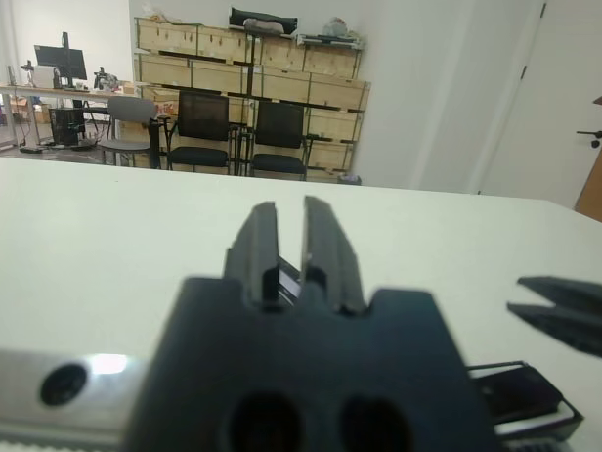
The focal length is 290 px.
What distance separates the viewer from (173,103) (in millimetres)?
2472

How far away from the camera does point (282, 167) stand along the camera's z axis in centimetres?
225.6

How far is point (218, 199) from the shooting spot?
493 mm

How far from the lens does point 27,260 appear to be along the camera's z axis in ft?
0.896

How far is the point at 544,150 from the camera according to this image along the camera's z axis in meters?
2.300

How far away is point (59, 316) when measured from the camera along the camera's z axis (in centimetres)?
21.7

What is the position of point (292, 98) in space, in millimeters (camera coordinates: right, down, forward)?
(-76, -1141, 2595)

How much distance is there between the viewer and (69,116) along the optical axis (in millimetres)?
3124

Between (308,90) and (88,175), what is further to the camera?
(308,90)

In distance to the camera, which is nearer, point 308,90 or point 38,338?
point 38,338

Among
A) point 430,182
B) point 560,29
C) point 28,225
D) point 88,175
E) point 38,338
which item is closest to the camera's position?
point 38,338

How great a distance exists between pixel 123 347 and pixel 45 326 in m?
0.067

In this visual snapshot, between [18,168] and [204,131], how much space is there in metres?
1.927

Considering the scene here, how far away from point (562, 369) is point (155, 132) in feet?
7.412

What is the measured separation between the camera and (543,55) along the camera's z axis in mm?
2317

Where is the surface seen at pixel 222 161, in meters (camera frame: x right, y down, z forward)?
(-0.592, -0.482, 2.151)

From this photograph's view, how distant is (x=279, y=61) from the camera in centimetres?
256.8

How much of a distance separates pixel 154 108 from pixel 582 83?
299.2 cm

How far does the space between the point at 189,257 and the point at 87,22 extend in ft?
14.377

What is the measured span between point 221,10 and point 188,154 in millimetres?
1394

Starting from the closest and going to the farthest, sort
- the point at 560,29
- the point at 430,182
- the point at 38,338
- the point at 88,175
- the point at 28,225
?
1. the point at 38,338
2. the point at 28,225
3. the point at 88,175
4. the point at 560,29
5. the point at 430,182

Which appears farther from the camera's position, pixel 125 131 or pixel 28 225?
pixel 125 131

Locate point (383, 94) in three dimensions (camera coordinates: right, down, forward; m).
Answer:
(0.740, -1.183, 2.647)
